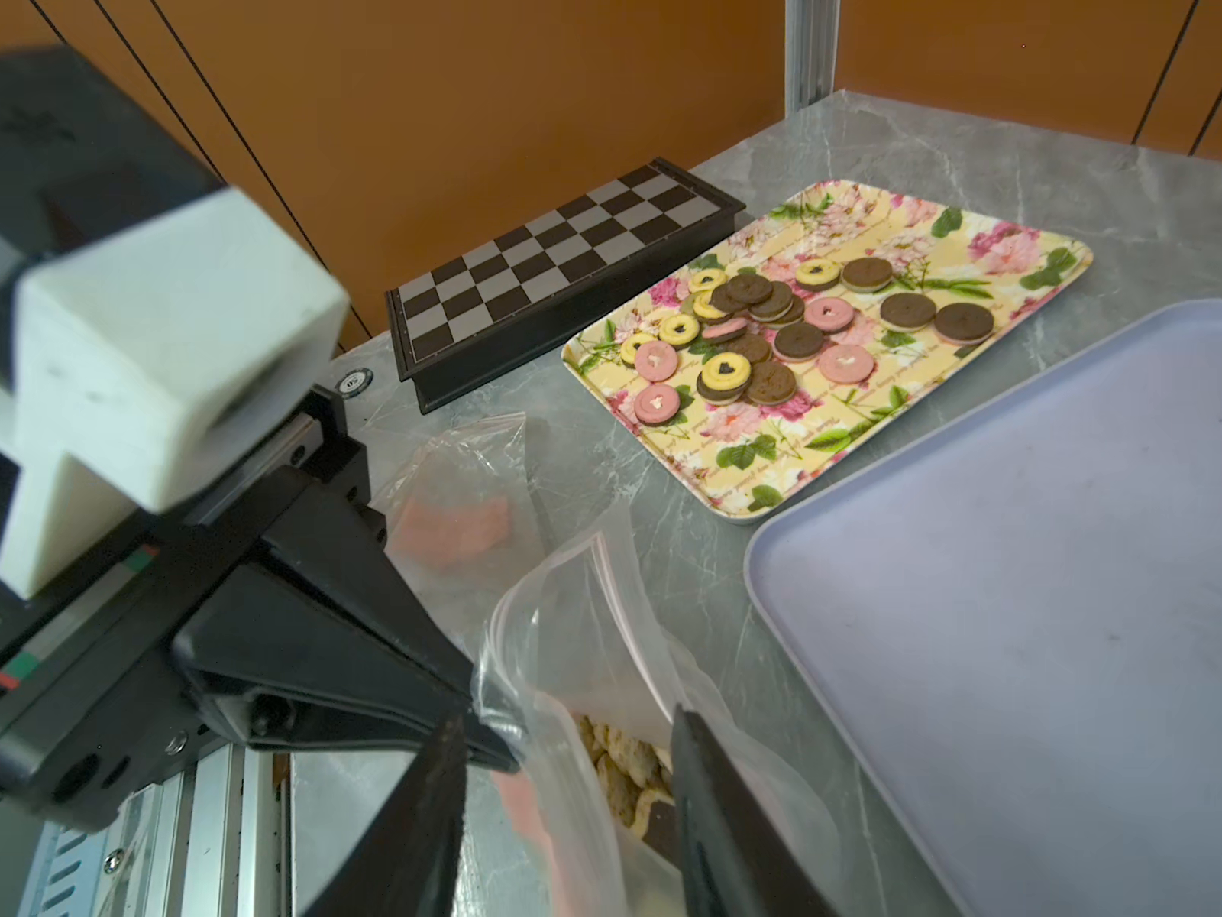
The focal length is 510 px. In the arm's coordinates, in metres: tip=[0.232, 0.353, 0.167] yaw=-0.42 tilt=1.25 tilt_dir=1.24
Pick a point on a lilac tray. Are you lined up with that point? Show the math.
Lilac tray: at (1036, 603)
Where the gripper would land if lowered vertically: (681, 869)
Error right in the picture ≈ 0.164 m
Error up in the picture ≈ 0.081 m
Picture right, in the arm's axes = (cos(yaw), sin(yaw)) = (cos(-0.42), sin(-0.42)) = (0.913, -0.408)
Picture up, in the arm's axes = (-sin(yaw), cos(yaw)) = (0.408, 0.913)
Move = error right × picture right + error up × picture up = 0.164 × (0.913, -0.408) + 0.081 × (0.408, 0.913) = (0.183, 0.007) m
Target = tip + move = (0.232, 0.353) + (0.183, 0.007) = (0.415, 0.360) m
Length of the move = √(0.183² + 0.007²) = 0.183 m
Lined up (within 0.02 m)? 0.183 ≥ 0.02, so no
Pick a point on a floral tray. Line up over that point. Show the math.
Floral tray: at (746, 453)
Where the gripper would land if lowered vertically: (681, 869)
Error right in the picture ≈ 0.067 m
Error up in the picture ≈ 0.186 m
Picture right, in the arm's axes = (cos(yaw), sin(yaw)) = (cos(-0.42), sin(-0.42)) = (0.913, -0.408)
Picture up, in the arm's axes = (-sin(yaw), cos(yaw)) = (0.408, 0.913)
Move = error right × picture right + error up × picture up = 0.067 × (0.913, -0.408) + 0.186 × (0.408, 0.913) = (0.137, 0.142) m
Target = tip + move = (0.232, 0.353) + (0.137, 0.142) = (0.369, 0.495) m
Length of the move = √(0.137² + 0.142²) = 0.197 m
Already lined up (within 0.02 m)? 0.197 ≥ 0.02, so no
